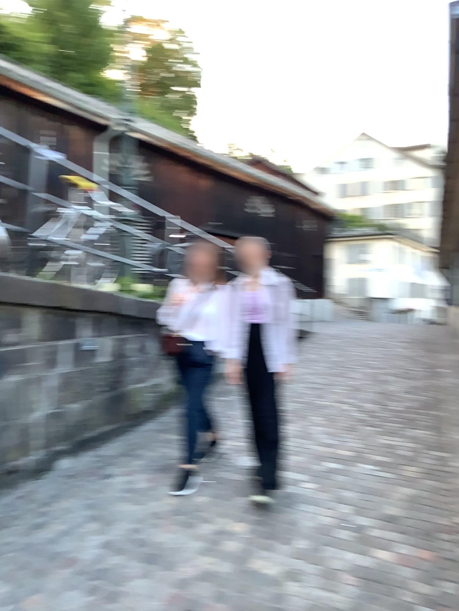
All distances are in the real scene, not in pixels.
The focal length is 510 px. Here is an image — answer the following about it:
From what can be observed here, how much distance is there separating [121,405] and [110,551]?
1986 mm

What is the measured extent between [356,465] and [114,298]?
92.1 inches

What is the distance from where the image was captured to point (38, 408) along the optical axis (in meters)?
3.56

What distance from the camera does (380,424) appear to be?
475 cm

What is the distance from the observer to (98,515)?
3008 mm

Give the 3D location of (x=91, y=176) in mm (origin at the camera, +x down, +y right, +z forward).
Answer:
(-1052, -1183, 4367)

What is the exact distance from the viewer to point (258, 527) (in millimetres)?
2898

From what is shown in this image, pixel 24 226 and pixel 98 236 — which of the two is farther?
pixel 98 236

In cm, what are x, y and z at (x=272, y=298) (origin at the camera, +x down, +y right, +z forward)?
(0, 30, 344)

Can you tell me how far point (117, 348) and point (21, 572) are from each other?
2212mm

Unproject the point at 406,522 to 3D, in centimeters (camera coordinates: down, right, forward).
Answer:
(131, 104, 298)

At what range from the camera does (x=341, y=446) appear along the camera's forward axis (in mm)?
4227

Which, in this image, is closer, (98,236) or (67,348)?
(67,348)

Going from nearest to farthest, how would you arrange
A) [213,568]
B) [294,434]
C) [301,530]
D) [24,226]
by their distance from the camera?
[213,568] → [301,530] → [24,226] → [294,434]

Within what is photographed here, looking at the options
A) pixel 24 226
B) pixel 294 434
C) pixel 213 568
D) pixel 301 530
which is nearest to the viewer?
pixel 213 568

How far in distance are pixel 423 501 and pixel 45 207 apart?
3354 mm

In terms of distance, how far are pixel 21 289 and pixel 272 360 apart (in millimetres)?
1721

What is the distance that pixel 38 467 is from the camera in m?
3.55

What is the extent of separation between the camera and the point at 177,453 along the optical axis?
402 cm

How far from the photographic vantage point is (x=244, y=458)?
12.9ft

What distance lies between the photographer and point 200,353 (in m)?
3.56

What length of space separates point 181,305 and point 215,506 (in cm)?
135
